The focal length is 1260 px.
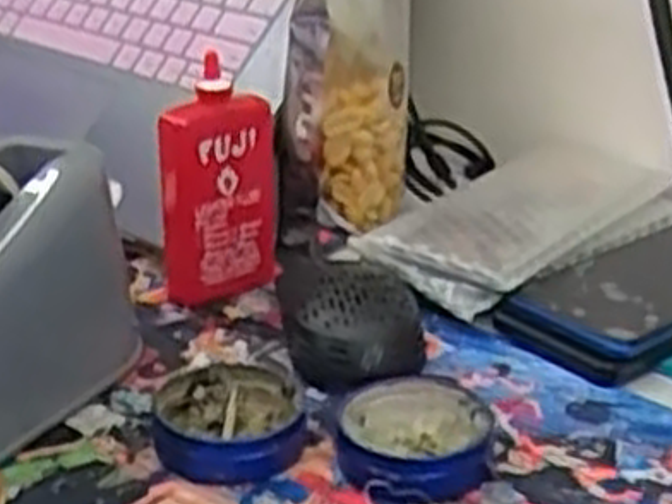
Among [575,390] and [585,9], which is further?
[585,9]

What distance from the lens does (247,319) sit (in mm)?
618

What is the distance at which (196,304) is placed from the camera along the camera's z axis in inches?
24.80

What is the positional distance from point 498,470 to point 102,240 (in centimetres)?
20.9

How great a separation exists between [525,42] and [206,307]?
0.341 metres

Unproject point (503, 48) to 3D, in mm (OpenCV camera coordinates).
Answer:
(117, -142, 882)

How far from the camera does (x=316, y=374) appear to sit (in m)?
0.555

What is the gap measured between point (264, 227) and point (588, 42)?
27.1cm

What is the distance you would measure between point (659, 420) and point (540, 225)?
13.2 centimetres

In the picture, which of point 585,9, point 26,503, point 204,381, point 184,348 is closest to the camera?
point 26,503

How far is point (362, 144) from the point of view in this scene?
665 mm

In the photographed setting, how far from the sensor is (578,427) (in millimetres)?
531

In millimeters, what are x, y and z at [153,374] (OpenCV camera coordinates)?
(-83, 56, 570)

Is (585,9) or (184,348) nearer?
(184,348)

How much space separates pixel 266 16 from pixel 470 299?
0.218 meters

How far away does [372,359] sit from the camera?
55.0cm

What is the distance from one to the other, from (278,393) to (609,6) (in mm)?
341

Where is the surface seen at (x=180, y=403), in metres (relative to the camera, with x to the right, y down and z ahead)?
(-0.064, 0.062, 0.519)

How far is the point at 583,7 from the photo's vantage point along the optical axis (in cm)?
76.2

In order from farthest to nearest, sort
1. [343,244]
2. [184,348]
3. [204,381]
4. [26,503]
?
1. [343,244]
2. [184,348]
3. [204,381]
4. [26,503]

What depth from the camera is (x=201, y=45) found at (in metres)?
0.730

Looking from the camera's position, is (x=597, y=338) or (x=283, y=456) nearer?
(x=283, y=456)

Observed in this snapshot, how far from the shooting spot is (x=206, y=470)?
48.5 cm
